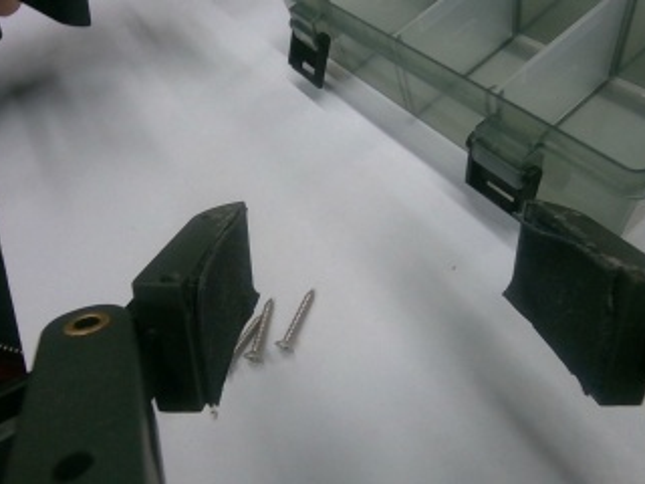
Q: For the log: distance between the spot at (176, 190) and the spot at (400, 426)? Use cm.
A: ~15.3 centimetres
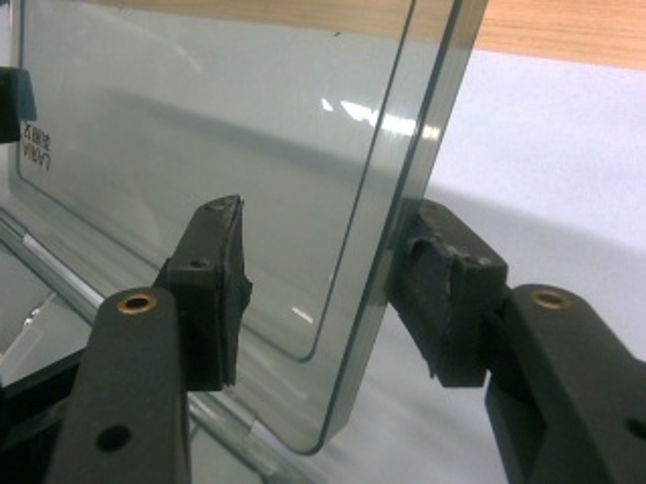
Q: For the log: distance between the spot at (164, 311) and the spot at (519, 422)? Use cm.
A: ~5.8 centimetres
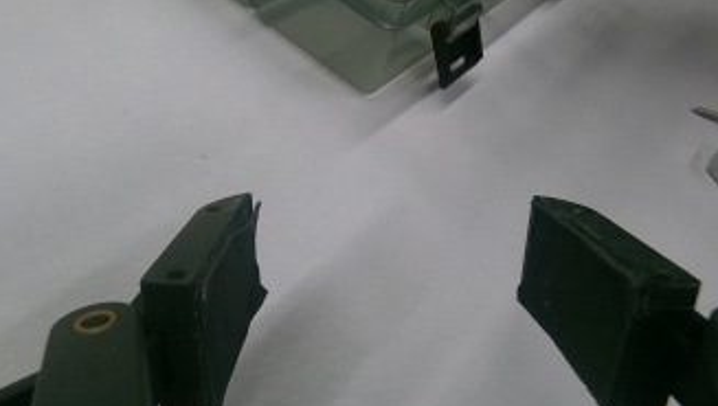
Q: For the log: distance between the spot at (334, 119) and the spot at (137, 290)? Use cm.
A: ~9.1 centimetres
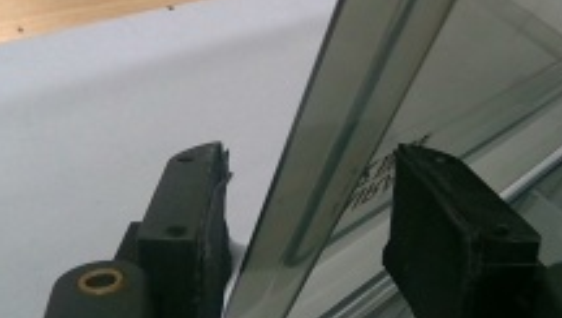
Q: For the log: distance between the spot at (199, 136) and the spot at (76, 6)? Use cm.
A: ~12.7 centimetres
